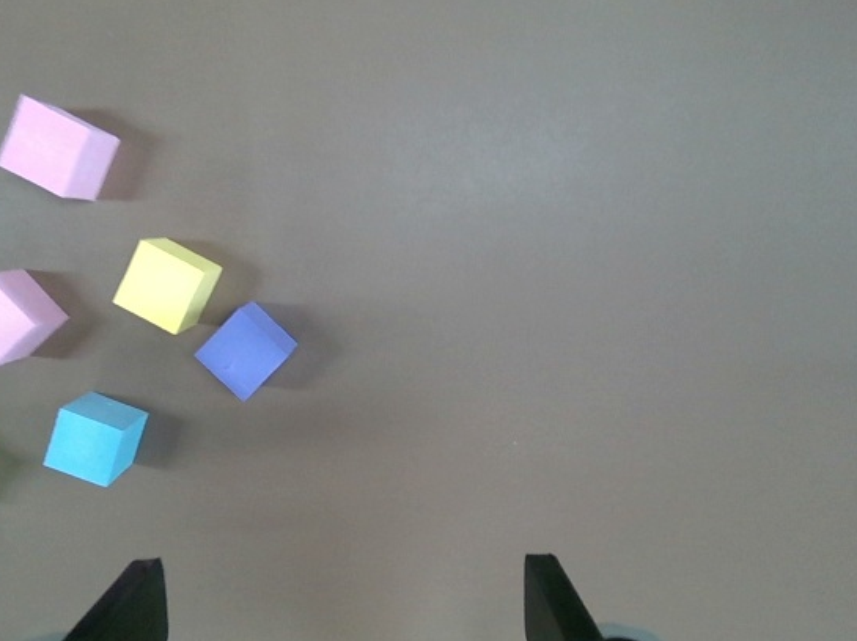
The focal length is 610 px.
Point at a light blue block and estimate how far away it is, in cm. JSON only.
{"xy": [96, 429], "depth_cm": 55.1}
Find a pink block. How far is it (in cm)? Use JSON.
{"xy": [52, 146], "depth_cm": 50.3}
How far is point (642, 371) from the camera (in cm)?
59.4
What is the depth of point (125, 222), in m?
0.573
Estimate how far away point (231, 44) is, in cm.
54.1
